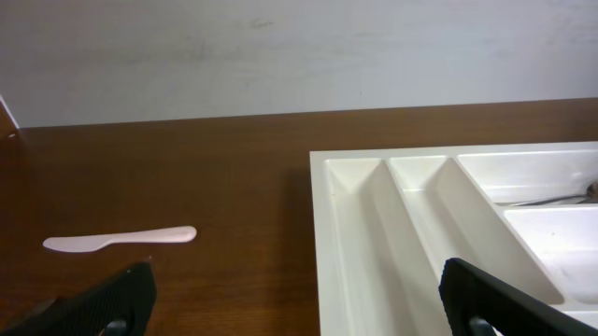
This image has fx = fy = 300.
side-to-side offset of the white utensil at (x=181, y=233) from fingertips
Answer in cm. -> 13 left
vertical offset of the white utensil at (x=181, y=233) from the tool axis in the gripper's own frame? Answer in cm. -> 14 down
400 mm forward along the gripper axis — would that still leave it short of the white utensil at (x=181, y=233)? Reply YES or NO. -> NO.
